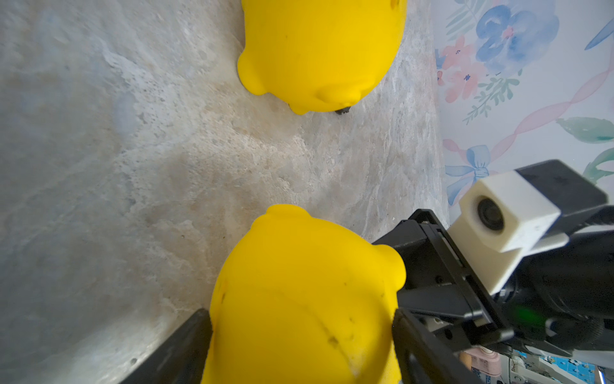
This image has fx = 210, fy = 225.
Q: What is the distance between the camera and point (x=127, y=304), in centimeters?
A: Approximately 10.8 centimeters.
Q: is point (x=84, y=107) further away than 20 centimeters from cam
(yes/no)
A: No.
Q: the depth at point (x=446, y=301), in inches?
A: Approximately 5.6 inches.
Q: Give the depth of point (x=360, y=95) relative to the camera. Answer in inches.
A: Approximately 5.1 inches.
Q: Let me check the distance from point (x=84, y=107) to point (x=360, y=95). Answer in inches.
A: Approximately 5.5 inches.
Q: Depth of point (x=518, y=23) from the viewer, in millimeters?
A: Approximately 466 millimeters.
